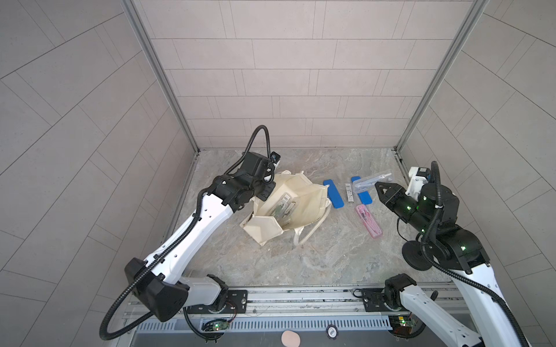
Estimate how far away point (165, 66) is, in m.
0.888
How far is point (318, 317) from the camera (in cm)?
70.7
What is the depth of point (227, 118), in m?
1.102
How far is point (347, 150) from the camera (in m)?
1.212
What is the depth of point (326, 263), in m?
0.821
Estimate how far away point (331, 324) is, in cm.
69.3
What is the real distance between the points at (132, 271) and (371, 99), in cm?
105.5
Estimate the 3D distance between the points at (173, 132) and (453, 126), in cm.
124.0
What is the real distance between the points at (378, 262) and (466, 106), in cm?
67.2
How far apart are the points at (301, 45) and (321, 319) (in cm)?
98.7
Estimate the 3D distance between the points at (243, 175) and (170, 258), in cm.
22.8
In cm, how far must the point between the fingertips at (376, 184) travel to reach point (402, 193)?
10.9
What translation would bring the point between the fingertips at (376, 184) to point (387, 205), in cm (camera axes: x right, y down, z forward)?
-1.6, 4.3, -10.3
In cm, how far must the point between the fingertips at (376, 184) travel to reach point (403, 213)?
12.7
